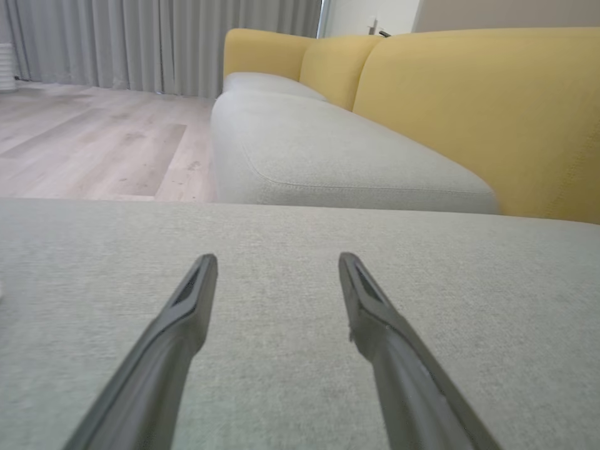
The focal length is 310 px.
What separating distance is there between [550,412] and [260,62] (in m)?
2.771

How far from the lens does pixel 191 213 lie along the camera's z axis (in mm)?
286

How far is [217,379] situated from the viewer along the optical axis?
0.458 feet

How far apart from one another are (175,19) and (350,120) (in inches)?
111.67

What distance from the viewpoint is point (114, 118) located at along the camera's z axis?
1.969 m

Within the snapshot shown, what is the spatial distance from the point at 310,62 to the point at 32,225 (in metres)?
2.382

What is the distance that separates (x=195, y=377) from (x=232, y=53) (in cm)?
279.6

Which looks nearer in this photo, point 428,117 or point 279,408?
point 279,408

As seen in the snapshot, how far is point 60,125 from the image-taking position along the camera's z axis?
1665 mm

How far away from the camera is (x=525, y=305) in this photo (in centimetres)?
22.9

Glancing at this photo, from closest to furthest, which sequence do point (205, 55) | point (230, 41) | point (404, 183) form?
point (404, 183) < point (230, 41) < point (205, 55)

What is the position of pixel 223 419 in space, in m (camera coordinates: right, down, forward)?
(-0.033, 0.083, 0.124)

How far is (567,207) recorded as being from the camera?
2.106 feet

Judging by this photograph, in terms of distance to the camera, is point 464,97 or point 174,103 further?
point 174,103

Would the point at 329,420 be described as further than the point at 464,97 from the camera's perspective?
No

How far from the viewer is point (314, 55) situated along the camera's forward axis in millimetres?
2201

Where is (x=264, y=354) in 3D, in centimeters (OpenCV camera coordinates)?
(-1.9, 6.8, 15.6)

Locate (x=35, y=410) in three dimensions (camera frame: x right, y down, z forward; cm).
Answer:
(-11.0, 7.8, 11.2)

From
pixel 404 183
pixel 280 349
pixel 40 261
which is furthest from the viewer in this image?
pixel 404 183

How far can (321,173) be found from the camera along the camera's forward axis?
0.562m

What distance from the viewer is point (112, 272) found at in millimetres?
192

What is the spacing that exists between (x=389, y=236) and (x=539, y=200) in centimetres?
55.5

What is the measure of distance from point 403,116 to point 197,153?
102.5 centimetres
